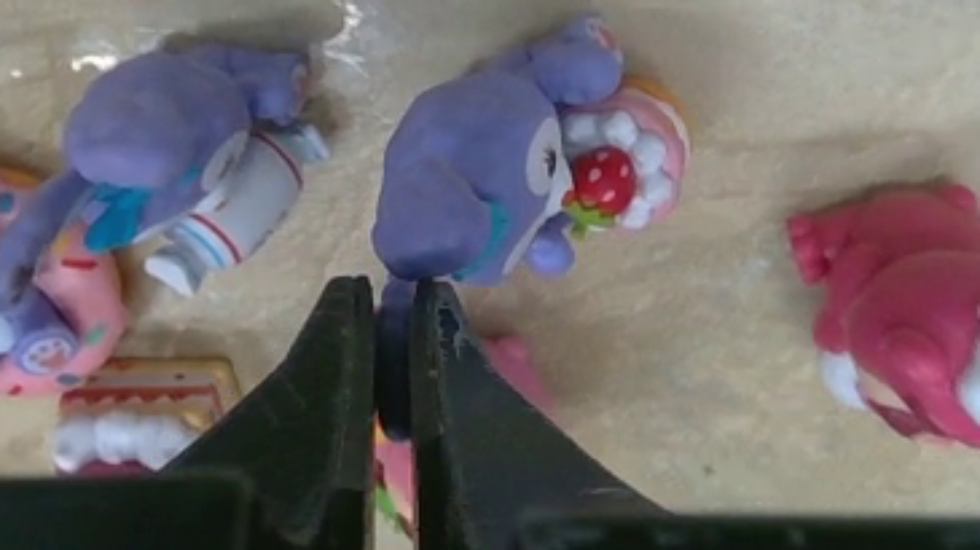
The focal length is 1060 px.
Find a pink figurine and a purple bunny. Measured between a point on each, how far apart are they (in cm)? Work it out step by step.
Pink figurine: pixel (941, 339), depth ~ 17.1 cm
Purple bunny: pixel (159, 130), depth ~ 16.5 cm
Difference in the image plane ~ 13.0 cm
Depth difference = 17.1 - 16.5 = 0.6 cm
Total distance = sqrt(difference in the image plane**2 + depth difference**2) = sqrt(13.0**2 + 0.6**2) = 13.0 cm
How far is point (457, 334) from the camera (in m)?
0.121
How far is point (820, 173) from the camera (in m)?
0.214
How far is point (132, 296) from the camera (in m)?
0.258
